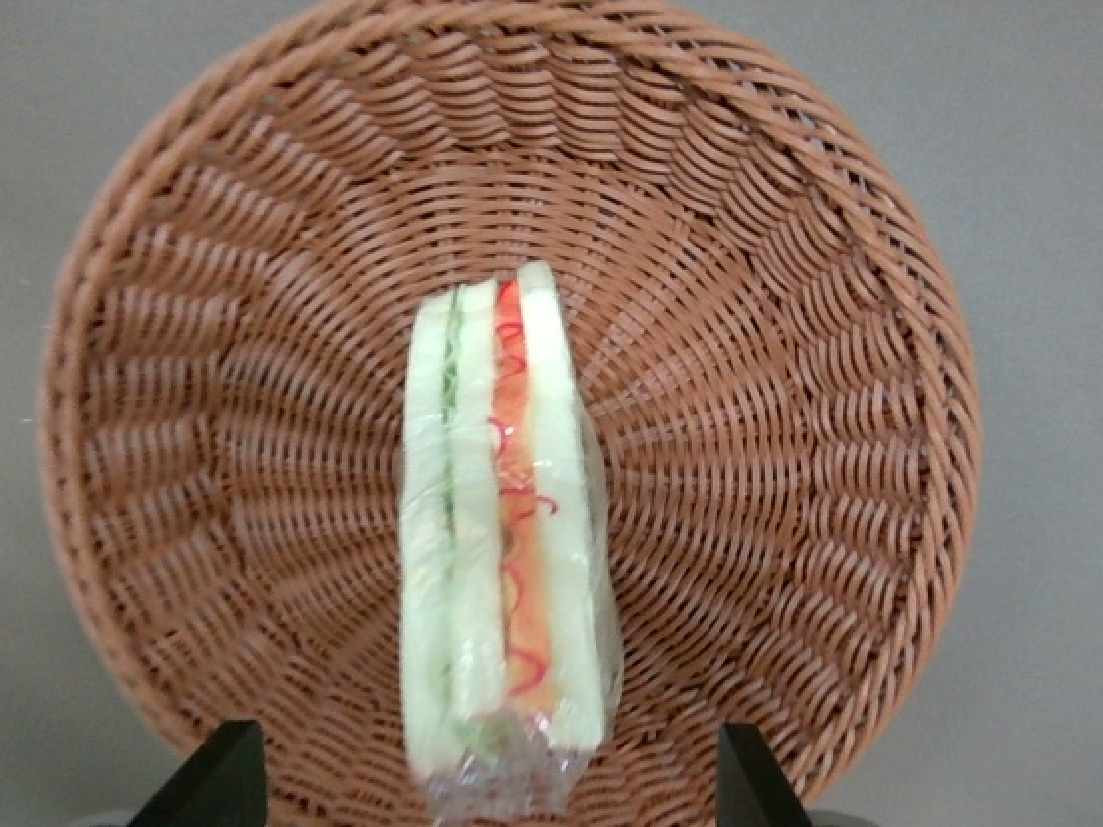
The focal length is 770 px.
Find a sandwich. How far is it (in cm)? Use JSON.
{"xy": [503, 547], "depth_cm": 18.9}
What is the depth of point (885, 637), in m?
0.243
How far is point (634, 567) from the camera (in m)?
0.284
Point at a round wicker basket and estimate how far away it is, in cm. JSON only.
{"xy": [789, 360], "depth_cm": 26.7}
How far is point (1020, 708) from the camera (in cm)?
30.4
